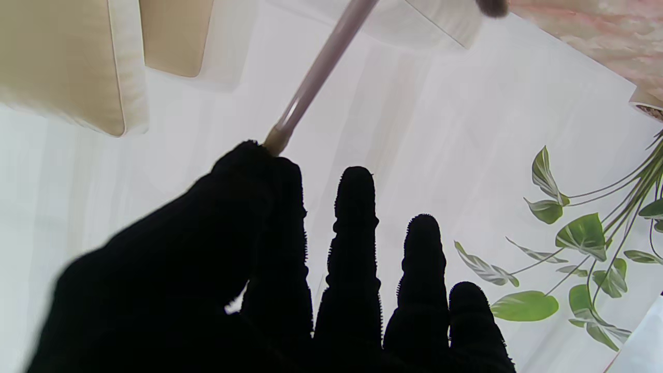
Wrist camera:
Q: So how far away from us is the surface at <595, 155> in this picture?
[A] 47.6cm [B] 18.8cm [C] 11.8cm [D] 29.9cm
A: [A] 47.6cm
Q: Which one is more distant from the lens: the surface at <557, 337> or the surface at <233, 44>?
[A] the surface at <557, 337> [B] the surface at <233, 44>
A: [A] the surface at <557, 337>
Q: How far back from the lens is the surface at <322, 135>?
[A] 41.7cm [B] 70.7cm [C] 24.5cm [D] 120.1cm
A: [A] 41.7cm
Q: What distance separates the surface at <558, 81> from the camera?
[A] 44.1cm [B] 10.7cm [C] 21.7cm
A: [A] 44.1cm
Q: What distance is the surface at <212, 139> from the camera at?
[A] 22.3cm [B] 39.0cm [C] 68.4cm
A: [B] 39.0cm
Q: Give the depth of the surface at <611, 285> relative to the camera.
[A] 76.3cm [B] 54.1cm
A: [B] 54.1cm
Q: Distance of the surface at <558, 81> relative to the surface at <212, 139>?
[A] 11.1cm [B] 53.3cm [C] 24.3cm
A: [B] 53.3cm
